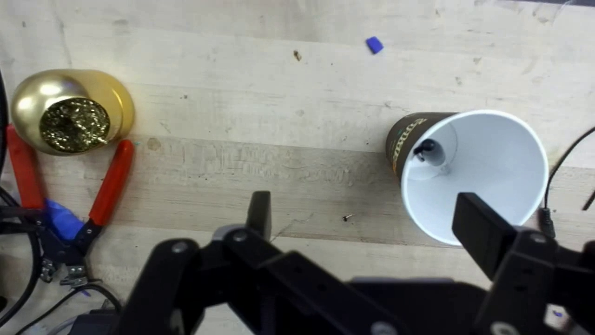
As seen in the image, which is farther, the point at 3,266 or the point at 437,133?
the point at 3,266

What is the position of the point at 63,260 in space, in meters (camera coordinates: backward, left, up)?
(-0.335, 0.232, -0.090)

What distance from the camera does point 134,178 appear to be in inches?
12.77

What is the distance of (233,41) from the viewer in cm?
29.0

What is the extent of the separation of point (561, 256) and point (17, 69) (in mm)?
397

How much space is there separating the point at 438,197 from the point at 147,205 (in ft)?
0.873

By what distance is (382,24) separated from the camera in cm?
28.6

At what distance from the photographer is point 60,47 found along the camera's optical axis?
29.2 cm

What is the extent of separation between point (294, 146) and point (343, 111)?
0.054 metres

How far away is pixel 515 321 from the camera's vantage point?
0.072 metres

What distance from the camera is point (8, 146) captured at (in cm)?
30.2

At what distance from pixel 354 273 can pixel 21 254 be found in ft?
1.119

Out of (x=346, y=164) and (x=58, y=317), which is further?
(x=58, y=317)

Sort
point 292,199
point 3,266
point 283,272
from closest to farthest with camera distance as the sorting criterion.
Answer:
1. point 283,272
2. point 292,199
3. point 3,266

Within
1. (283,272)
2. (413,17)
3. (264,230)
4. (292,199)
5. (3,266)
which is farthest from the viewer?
(3,266)

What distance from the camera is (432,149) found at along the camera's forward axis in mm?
299

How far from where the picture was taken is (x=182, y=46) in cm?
29.1

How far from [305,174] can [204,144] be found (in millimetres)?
97

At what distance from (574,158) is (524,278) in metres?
0.305

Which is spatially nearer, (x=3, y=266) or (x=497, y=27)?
(x=497, y=27)

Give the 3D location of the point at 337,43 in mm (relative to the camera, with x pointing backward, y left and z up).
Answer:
(-290, -32, 106)

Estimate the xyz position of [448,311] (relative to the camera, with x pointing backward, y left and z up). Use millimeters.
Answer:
(-85, -37, -36)

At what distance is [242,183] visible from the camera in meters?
0.326
